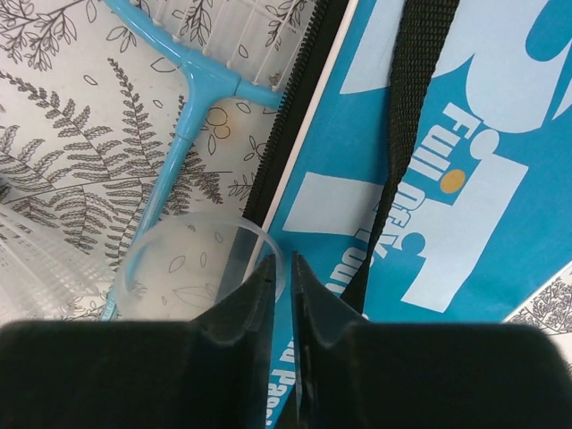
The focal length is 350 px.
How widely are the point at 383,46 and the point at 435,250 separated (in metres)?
0.098

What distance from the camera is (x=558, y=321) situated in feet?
0.735

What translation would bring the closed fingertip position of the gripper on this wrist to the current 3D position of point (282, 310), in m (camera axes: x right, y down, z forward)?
(0.000, 0.026, 0.022)

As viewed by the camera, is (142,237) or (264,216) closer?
(264,216)

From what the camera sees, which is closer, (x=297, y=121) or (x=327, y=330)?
(x=327, y=330)

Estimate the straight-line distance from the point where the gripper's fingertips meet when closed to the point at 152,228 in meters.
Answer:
0.064

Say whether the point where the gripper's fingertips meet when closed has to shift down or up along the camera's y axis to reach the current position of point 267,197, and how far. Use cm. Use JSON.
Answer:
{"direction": "up", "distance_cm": 2.7}

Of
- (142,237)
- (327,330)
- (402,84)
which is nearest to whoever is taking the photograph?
(327,330)

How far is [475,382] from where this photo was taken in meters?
0.030

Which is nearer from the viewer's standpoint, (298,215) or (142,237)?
(298,215)

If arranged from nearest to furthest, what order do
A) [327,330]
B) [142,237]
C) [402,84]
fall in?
[327,330]
[402,84]
[142,237]

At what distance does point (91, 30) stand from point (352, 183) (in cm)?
11.2

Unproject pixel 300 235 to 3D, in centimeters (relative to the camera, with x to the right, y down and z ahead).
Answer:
(0.6, 0.7, 14.8)

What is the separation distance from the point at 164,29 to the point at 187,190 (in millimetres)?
65

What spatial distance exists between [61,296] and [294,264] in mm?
88

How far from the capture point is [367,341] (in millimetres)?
37

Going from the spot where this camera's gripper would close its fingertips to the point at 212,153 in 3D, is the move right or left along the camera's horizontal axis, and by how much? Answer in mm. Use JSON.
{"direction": "left", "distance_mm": 31}

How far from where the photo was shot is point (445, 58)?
12.1 centimetres

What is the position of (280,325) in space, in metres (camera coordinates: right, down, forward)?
(-0.003, 0.054, 0.177)

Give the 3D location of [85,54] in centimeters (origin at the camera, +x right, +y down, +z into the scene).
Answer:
(-7.5, -6.1, 12.9)

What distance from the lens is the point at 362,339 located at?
0.038 meters

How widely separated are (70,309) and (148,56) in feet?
0.442

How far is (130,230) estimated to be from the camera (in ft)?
0.539

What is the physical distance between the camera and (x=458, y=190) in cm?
15.5

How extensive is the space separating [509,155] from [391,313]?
0.306 ft

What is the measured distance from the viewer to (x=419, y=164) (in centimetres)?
14.5

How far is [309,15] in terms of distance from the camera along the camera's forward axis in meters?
0.130
